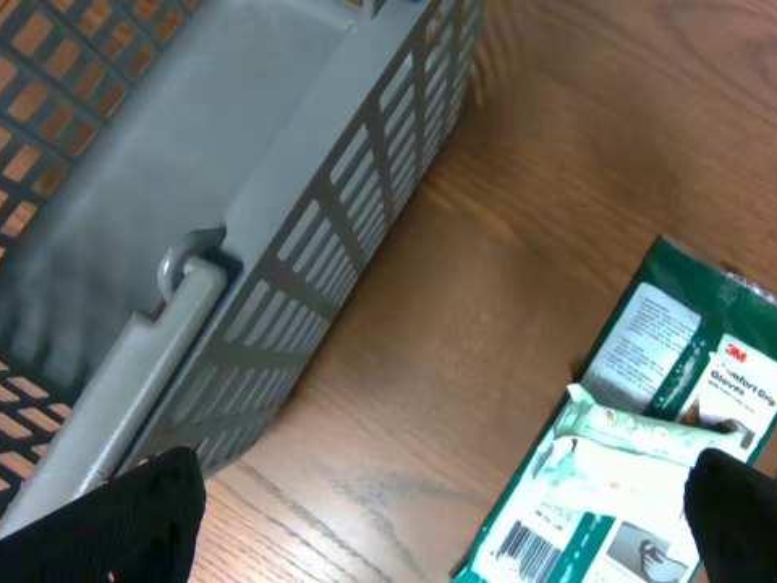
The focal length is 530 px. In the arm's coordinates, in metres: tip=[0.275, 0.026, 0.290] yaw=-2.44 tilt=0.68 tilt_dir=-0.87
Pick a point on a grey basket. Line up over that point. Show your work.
Grey basket: at (131, 297)
Spot straight below the gripper: (436, 426)
Error right in the image ≈ -0.228 m
Error up in the image ≈ 0.091 m
Image right, in the arm's axes = (cos(yaw), sin(yaw)) = (cos(-2.44), sin(-2.44)) = (-0.764, -0.645)
Image up, in the arm's axes = (-sin(yaw), cos(yaw)) = (0.645, -0.764)
Move = error right × image right + error up × image up = -0.228 × (-0.764, -0.645) + 0.091 × (0.645, -0.764) = (0.233, 0.078) m
Target = tip + move = (0.275, 0.026) + (0.233, 0.078) = (0.508, 0.104) m
Length of the move = √(0.233² + 0.078²) = 0.246 m
Already lined up (within 0.02 m)? 0.246 ≥ 0.02, so no
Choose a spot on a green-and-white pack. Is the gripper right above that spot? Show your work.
Green-and-white pack: at (706, 348)
Spot straight below the gripper: (436, 426)
Error right in the image ≈ 0.196 m
Error up in the image ≈ 0.057 m
Image right, in the arm's axes = (cos(yaw), sin(yaw)) = (cos(-2.44), sin(-2.44)) = (-0.764, -0.645)
Image up, in the arm's axes = (-sin(yaw), cos(yaw)) = (0.645, -0.764)
Move = error right × image right + error up × image up = 0.196 × (-0.764, -0.645) + 0.057 × (0.645, -0.764) = (-0.113, -0.170) m
Target = tip + move = (0.275, 0.026) + (-0.113, -0.170) = (0.162, -0.144) m
Length of the move = √((-0.113)² + (-0.170)²) = 0.204 m
Lined up (within 0.02 m)? 0.204 ≥ 0.02, so no
